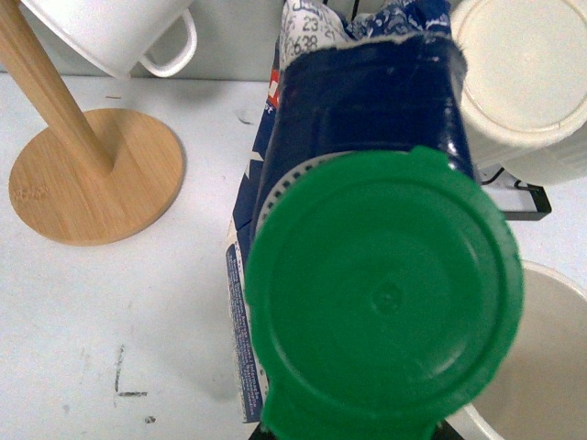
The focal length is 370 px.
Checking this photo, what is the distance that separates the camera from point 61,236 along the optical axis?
25.5cm

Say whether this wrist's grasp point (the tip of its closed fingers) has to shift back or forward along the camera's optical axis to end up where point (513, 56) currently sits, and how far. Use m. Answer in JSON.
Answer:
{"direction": "forward", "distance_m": 0.050}

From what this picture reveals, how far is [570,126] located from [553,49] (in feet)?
0.111

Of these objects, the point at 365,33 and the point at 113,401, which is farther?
the point at 113,401

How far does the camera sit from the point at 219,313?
0.250 metres

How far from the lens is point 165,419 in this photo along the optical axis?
216 millimetres

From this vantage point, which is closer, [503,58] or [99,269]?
[503,58]

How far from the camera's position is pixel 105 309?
0.805 ft

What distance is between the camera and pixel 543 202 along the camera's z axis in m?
0.309

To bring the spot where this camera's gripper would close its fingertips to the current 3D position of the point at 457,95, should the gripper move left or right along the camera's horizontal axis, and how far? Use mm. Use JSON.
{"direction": "right", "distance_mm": 18}

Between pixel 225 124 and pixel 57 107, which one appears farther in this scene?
pixel 225 124

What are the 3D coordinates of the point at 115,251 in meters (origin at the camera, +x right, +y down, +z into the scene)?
(-0.130, 0.019, 0.266)

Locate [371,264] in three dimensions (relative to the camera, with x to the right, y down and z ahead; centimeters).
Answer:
(1.2, 0.6, 5.8)

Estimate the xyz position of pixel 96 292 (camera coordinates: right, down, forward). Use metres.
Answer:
(-0.136, 0.046, 0.250)

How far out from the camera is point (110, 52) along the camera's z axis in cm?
18.9

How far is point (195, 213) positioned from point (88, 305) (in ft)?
0.321

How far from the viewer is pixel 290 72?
0.224 feet

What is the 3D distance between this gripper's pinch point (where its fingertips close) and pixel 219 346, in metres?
0.160

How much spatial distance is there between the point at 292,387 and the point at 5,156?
1.145 feet

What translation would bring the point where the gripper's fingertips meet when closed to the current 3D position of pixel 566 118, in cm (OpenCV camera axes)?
(10.6, -6.6, 5.0)

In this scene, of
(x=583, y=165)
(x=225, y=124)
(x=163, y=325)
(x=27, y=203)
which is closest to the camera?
(x=583, y=165)

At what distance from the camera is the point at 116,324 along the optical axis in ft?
0.790

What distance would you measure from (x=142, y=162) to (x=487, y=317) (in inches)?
11.13

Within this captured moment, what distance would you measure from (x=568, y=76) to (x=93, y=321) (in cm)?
29.2

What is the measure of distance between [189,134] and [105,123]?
2.67 inches

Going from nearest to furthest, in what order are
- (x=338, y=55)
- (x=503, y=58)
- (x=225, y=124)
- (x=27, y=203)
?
1. (x=338, y=55)
2. (x=503, y=58)
3. (x=27, y=203)
4. (x=225, y=124)

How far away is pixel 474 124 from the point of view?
153 mm
